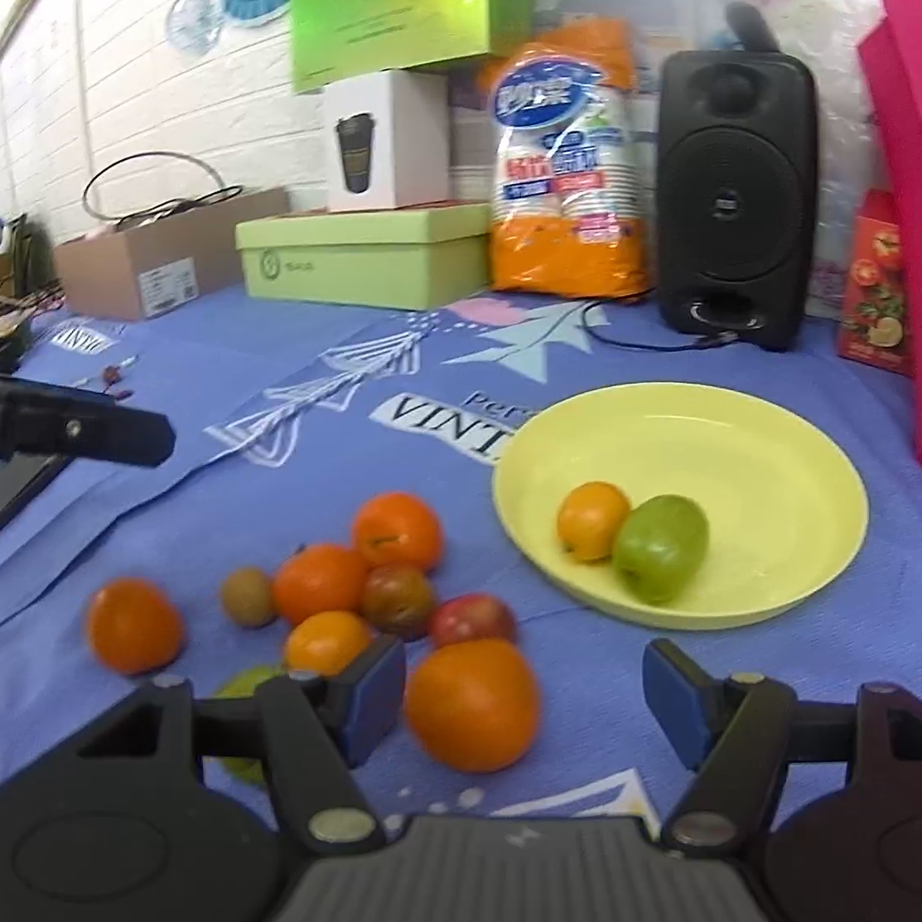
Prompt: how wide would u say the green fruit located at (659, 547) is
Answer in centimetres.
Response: 3.5 centimetres

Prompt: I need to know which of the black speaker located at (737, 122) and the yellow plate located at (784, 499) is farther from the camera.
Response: The black speaker

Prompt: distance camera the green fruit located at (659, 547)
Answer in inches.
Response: 9.4 inches

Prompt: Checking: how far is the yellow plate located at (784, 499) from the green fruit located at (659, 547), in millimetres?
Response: 104 millimetres

